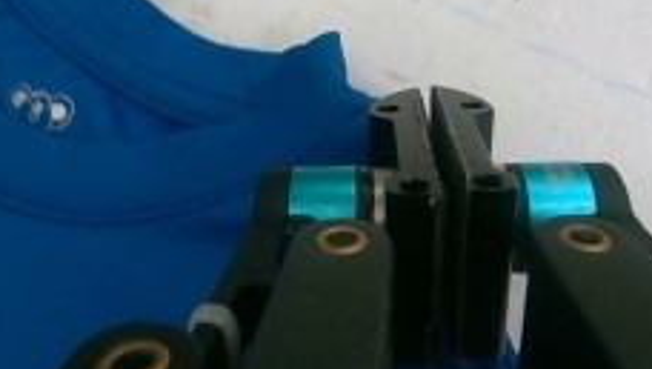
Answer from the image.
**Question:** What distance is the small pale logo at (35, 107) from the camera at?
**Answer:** 13.9 cm

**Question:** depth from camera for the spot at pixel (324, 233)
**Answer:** 7.4 cm

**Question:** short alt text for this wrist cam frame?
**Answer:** Black gripper over a blue shirt

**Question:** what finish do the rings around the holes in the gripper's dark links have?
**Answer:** Shiny, brass-coloured metal

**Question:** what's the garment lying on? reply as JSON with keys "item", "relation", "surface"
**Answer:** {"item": "garment", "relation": "on", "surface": "whitish surface"}

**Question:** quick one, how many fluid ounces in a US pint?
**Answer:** 16 US fl oz

